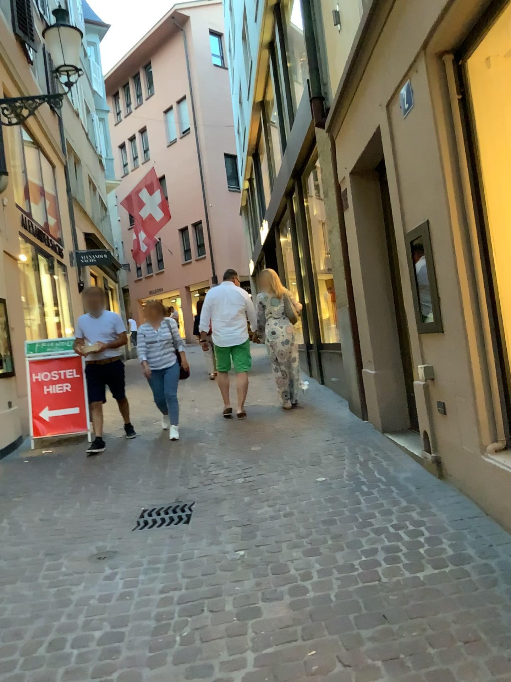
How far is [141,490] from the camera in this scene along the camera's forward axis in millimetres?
4316

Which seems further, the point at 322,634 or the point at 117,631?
the point at 117,631

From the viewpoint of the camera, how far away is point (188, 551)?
3.07 meters

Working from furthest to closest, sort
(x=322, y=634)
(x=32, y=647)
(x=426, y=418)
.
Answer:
(x=426, y=418), (x=32, y=647), (x=322, y=634)

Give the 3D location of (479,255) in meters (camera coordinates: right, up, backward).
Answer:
(1.15, 0.40, -2.89)

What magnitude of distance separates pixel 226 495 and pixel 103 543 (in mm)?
935

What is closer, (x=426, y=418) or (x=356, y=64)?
(x=426, y=418)

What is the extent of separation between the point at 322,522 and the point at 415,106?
94.3 inches

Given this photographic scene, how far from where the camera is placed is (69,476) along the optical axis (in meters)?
4.86

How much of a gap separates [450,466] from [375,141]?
2.33 metres

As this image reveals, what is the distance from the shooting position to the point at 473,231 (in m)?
2.91

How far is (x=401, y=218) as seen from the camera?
3594mm

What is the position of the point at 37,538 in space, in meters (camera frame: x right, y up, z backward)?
(-1.33, -1.26, -3.49)

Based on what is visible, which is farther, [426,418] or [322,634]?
[426,418]

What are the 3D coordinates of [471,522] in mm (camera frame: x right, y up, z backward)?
(1110, -965, -2908)

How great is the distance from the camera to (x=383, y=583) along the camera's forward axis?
2.44 m

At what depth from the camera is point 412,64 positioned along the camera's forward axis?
3102 mm

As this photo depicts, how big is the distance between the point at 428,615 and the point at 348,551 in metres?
0.65

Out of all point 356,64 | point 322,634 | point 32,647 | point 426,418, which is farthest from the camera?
point 356,64

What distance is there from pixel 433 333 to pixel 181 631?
7.14 ft

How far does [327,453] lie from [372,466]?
23.4 inches

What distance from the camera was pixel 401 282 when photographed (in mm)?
3789

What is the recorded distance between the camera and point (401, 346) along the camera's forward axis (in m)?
4.63
